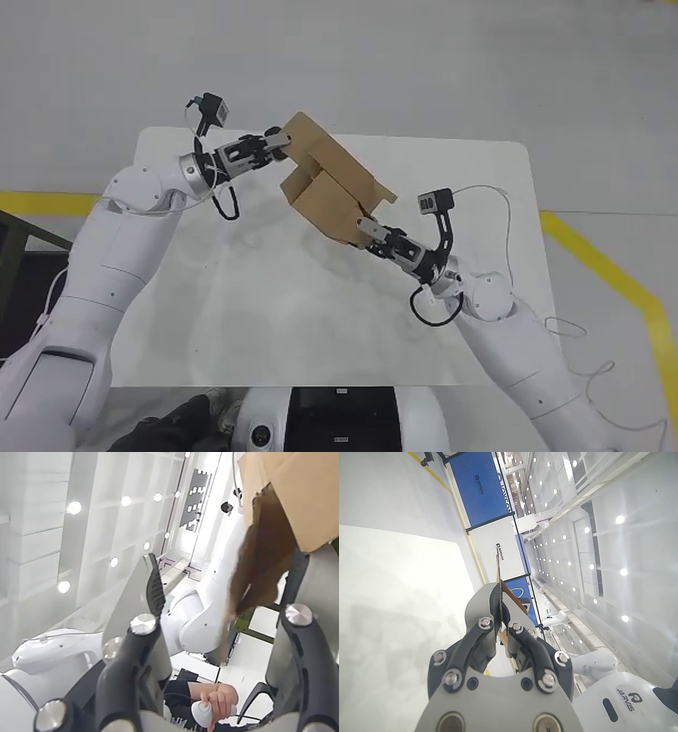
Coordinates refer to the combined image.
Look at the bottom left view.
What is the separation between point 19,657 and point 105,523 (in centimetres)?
531.4

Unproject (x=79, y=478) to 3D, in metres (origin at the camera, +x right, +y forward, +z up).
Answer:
(-1.548, 4.773, 1.938)

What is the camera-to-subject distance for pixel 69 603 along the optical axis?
5.54 m

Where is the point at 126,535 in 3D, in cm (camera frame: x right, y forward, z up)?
(-97.1, 622.1, 127.7)

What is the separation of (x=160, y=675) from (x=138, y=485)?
639.1 cm

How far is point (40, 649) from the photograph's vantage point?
0.53 m

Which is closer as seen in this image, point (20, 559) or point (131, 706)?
point (131, 706)

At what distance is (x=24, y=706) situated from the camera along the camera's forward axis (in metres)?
0.42

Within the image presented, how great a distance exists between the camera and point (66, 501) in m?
4.73

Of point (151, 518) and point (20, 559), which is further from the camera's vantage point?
point (151, 518)

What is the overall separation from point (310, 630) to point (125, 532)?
6348mm

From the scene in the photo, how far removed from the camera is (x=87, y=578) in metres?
5.67

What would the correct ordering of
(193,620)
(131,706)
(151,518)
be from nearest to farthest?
(131,706), (193,620), (151,518)

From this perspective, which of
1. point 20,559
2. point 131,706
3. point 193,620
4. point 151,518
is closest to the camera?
point 131,706

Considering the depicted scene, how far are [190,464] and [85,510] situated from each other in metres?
3.21

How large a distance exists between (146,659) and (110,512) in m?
5.79

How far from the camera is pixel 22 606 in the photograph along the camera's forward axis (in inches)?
187.07

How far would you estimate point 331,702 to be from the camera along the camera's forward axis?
0.199 ft

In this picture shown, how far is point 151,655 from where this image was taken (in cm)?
8.9

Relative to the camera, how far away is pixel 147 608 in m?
0.11

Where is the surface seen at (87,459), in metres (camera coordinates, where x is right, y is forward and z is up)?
(-1.414, 4.665, 2.244)

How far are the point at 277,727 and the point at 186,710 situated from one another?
83.4cm
